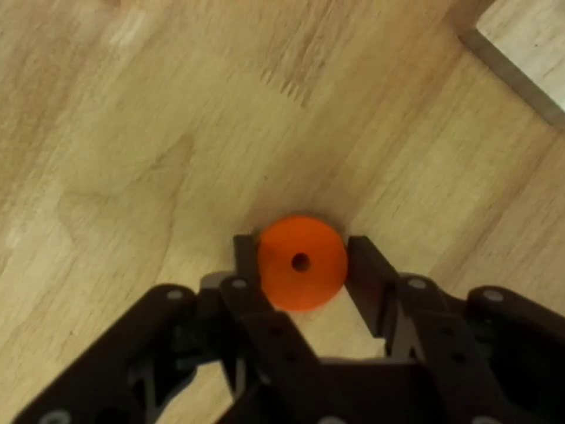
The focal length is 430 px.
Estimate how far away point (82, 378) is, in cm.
8.8
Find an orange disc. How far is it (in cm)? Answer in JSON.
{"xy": [301, 292], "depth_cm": 15.9}
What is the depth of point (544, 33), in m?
0.156
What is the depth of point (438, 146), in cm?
17.2
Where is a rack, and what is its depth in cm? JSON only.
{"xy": [538, 47], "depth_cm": 15.6}
